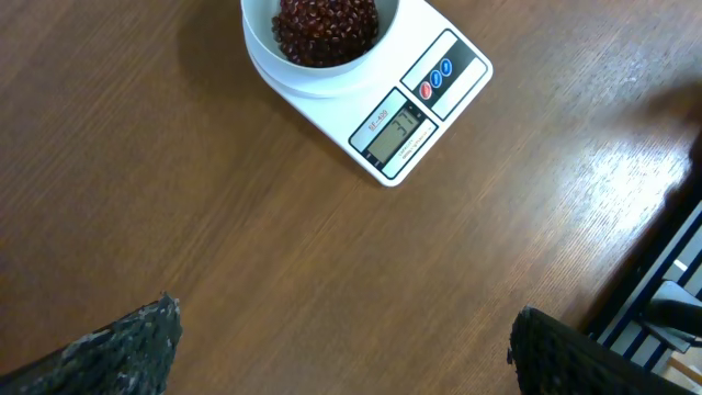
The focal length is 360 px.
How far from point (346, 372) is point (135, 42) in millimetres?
387

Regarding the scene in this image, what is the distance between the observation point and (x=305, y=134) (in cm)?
34.8

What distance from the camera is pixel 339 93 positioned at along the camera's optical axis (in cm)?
31.7

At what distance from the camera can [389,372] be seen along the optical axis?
33.8 centimetres

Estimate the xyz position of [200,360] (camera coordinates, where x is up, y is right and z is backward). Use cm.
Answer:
(-15.6, -14.6, -34.0)

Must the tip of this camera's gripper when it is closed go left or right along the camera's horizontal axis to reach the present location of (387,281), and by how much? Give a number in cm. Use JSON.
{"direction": "right", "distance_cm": 3.5}

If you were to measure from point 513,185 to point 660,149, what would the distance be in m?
0.149

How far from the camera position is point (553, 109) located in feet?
1.136

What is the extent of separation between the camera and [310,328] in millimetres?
340

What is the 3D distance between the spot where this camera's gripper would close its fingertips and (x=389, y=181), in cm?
24.2

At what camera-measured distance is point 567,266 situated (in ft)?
1.118

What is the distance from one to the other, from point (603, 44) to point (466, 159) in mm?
179

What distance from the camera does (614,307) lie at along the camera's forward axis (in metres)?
0.326

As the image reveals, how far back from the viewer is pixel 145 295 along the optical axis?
34.4 cm

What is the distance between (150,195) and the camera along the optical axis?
348mm

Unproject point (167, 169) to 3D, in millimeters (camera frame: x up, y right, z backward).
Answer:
(28, -182, -349)

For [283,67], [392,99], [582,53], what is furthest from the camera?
[582,53]

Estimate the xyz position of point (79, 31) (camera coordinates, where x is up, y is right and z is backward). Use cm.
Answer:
(16.9, -27.5, -35.6)

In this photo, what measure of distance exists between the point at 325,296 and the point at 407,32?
0.850 feet

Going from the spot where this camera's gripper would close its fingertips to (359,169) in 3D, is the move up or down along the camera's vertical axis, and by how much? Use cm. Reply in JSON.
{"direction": "up", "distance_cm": 6.1}

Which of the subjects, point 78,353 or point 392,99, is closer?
point 78,353

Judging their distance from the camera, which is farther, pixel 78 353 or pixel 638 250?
pixel 638 250

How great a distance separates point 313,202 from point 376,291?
0.105 metres

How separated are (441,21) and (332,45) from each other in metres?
0.110

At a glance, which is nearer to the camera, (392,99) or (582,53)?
(392,99)

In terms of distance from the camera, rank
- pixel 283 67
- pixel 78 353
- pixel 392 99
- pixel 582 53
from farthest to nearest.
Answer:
pixel 582 53 → pixel 392 99 → pixel 283 67 → pixel 78 353

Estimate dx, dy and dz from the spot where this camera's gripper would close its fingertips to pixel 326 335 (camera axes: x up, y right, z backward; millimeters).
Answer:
(-97, -23, -245)
